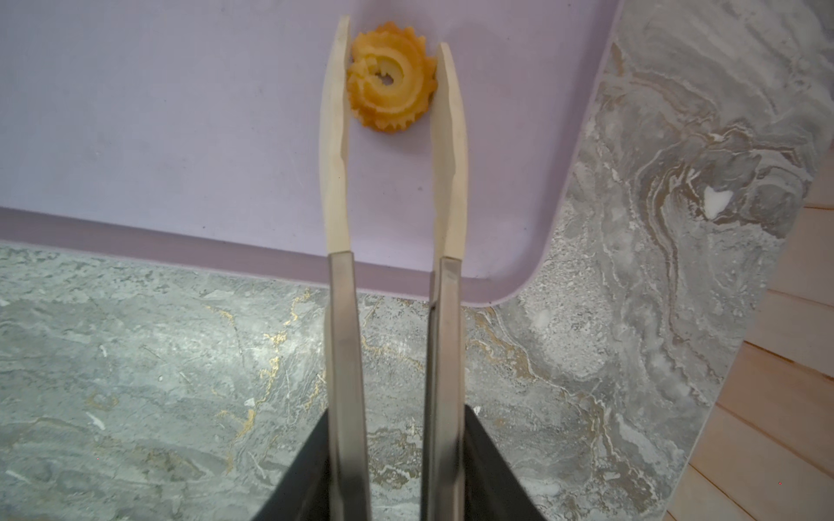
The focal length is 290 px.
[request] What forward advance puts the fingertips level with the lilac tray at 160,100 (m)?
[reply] about 0.076 meters
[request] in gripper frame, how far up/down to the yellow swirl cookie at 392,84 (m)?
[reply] up: 0.094 meters
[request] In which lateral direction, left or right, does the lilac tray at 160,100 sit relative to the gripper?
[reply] left
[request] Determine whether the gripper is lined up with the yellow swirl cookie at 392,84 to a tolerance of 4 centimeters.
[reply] no
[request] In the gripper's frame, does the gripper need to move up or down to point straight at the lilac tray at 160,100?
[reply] up
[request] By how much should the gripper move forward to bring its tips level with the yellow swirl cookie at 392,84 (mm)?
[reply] about 79 millimeters
